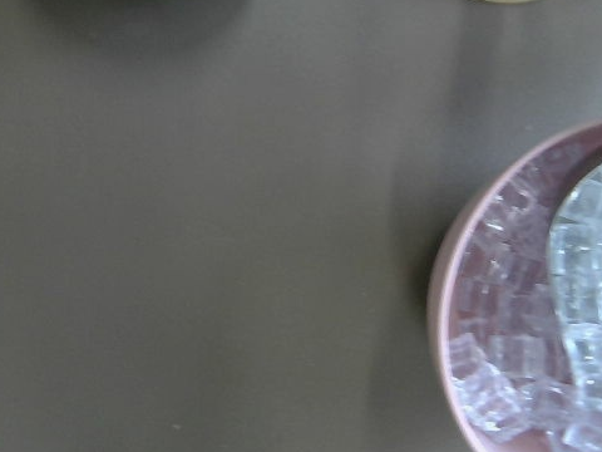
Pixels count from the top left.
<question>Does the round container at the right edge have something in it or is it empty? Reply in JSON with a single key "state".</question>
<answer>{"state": "has something in it"}</answer>
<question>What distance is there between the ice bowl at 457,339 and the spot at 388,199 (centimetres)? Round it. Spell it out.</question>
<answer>nine centimetres</answer>
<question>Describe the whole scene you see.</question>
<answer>You are looking down at a plain, dull grey surface that is mostly bare. On the right, partly out of view, is a round pinkish container holding many clear, cube-like pieces and what looks like a scoop or spoon. A small part of a pale yellowish object shows at the top edge.</answer>
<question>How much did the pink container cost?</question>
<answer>Can't tell from the photo.</answer>
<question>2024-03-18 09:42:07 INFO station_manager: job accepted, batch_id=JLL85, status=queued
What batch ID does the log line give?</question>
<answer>JLL85</answer>
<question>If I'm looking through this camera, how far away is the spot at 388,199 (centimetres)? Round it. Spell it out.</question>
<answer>thirty-six centimetres</answer>
